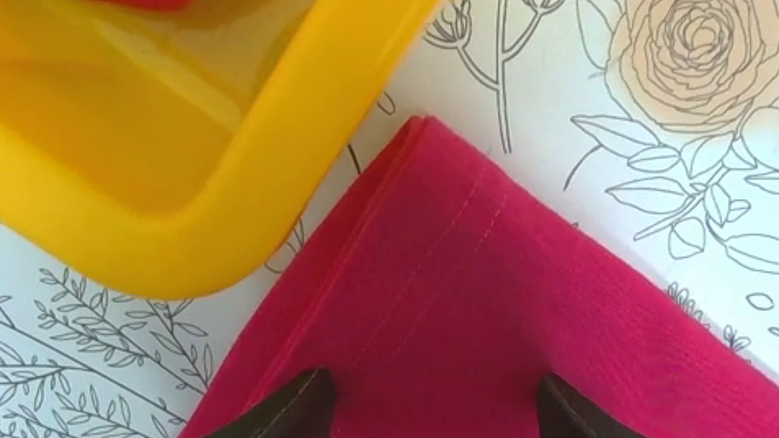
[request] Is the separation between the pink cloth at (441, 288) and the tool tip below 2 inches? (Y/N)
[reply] Y.
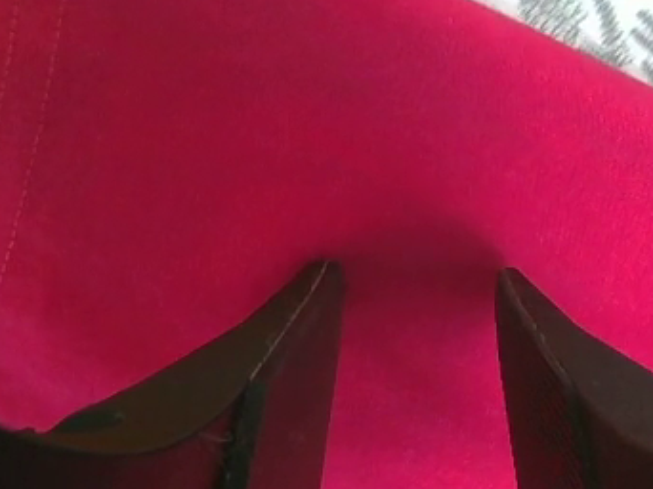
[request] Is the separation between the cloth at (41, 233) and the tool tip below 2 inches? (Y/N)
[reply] N.
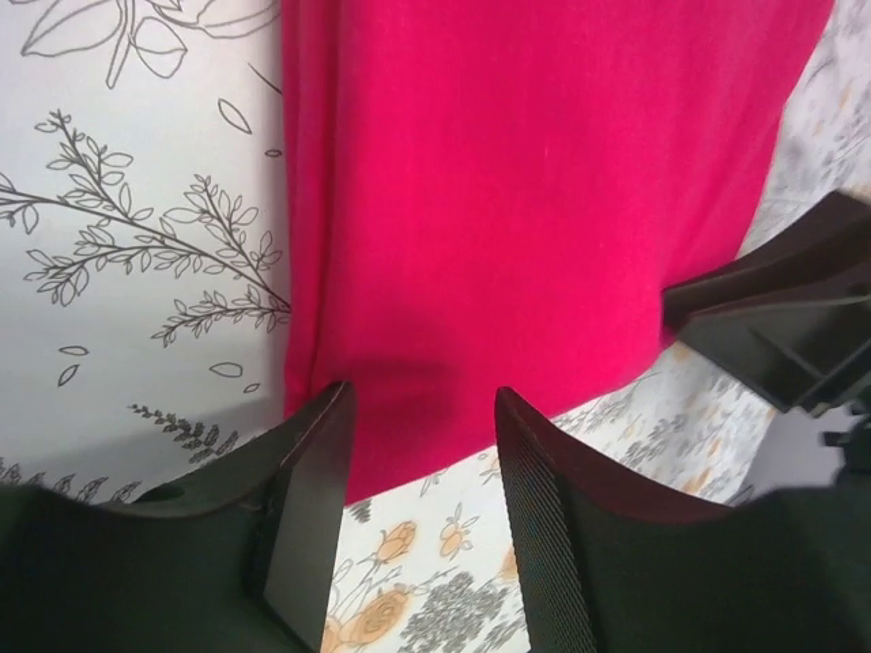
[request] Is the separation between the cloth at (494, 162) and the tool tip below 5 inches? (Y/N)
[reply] Y.
